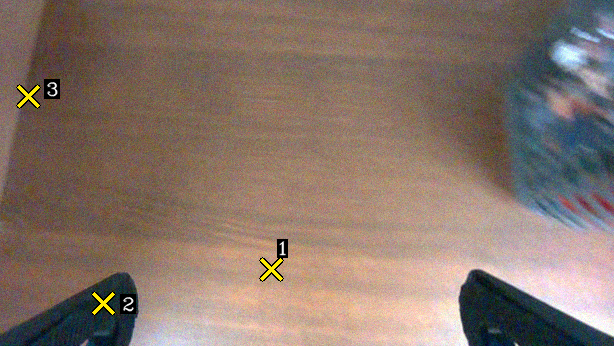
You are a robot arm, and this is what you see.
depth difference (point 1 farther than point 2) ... 33.5cm.
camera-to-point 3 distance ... 46.8cm.
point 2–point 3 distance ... 54.9cm.
